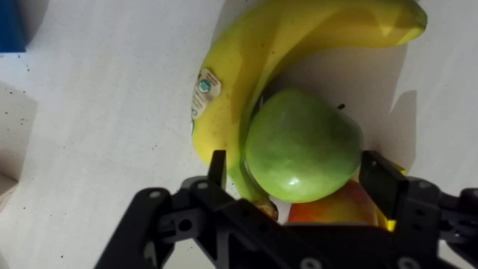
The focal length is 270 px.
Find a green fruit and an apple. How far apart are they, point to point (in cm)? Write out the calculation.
Green fruit: at (304, 143), depth ≈ 15.0 cm
Apple: at (347, 206), depth ≈ 17.2 cm
Gap in the image plane ≈ 5.2 cm
Depth gap = 17.2 − 15.0 = 2.2 cm
Distance = √(gap in the image plane² + depth gap²) = √(5.2² + 2.2²) = 5.6 cm
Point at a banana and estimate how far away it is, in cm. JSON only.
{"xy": [289, 28], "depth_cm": 15.8}
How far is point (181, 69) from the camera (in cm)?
18.7
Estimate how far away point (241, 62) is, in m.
0.159
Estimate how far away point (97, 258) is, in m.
0.219
